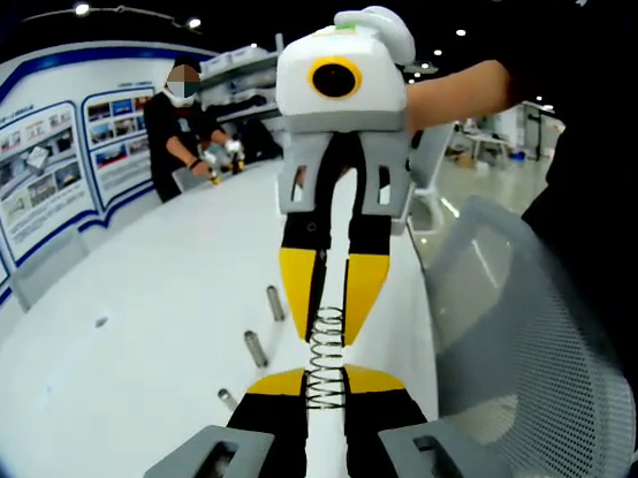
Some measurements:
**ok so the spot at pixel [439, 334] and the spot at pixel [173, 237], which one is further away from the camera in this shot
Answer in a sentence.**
Of the spot at pixel [439, 334] and the spot at pixel [173, 237], the one with the larger depth is the spot at pixel [173, 237].

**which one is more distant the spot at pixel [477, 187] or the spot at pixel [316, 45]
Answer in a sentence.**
Between the spot at pixel [316, 45] and the spot at pixel [477, 187], the one that lies farther from the camera is the spot at pixel [477, 187].

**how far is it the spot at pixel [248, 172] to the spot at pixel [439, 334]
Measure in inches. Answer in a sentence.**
The 3D distance between the spot at pixel [248, 172] and the spot at pixel [439, 334] comes to 58.3 inches.

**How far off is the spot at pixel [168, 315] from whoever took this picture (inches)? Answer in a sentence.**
The estimated depth of the spot at pixel [168, 315] from the camera is 14.1 inches.

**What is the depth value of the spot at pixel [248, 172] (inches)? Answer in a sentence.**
The scene depth at the spot at pixel [248, 172] is 59.3 inches.

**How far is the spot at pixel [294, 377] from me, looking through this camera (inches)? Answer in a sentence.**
The estimated depth of the spot at pixel [294, 377] from the camera is 3.6 inches.

